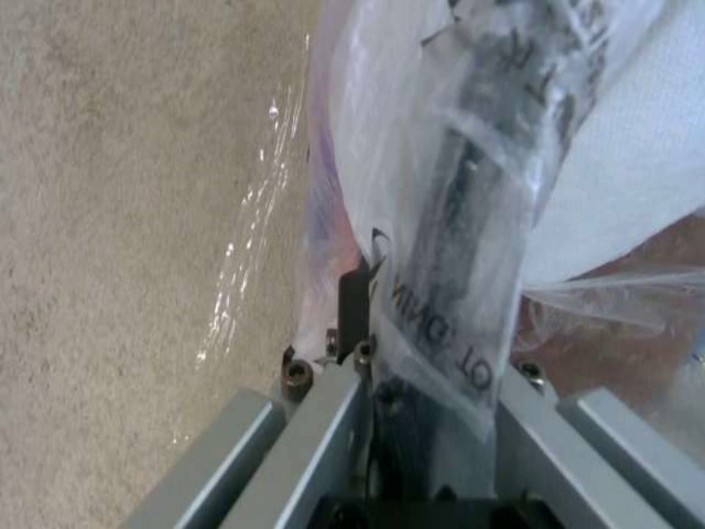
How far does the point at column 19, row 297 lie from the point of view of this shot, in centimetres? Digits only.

38.0

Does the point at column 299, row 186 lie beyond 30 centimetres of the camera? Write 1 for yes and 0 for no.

1

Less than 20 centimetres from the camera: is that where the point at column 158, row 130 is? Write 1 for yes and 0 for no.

0

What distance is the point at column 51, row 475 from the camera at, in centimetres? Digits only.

38.9

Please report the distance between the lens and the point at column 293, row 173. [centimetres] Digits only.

41.2

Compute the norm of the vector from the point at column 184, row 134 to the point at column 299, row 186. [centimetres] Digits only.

13.1

